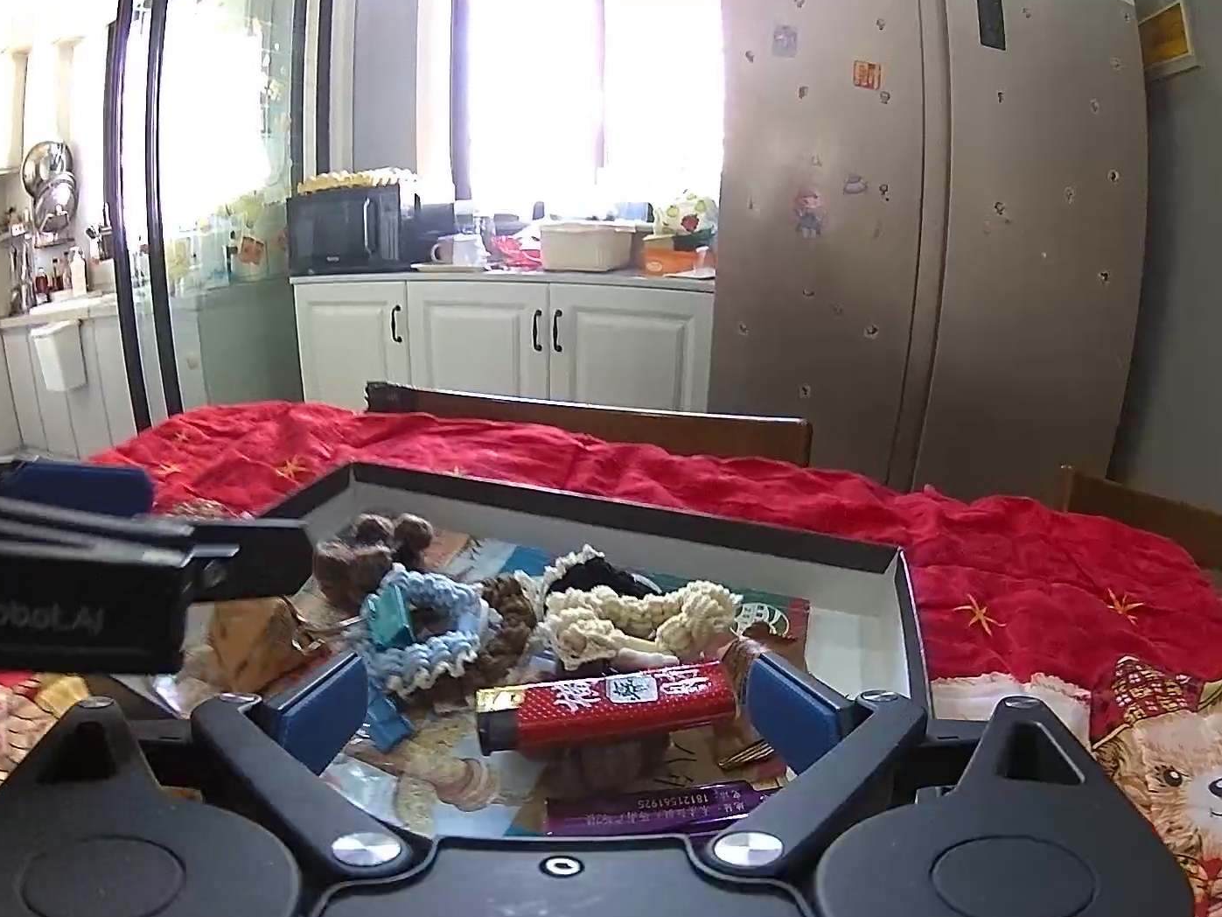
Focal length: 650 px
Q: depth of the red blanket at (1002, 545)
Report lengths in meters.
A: 0.355
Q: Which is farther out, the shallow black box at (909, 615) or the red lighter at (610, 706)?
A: shallow black box
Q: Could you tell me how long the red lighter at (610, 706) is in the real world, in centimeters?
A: 7.9
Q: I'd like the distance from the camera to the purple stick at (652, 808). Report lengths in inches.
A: 7.3
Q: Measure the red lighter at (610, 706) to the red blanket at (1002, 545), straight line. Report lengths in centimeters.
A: 32.0
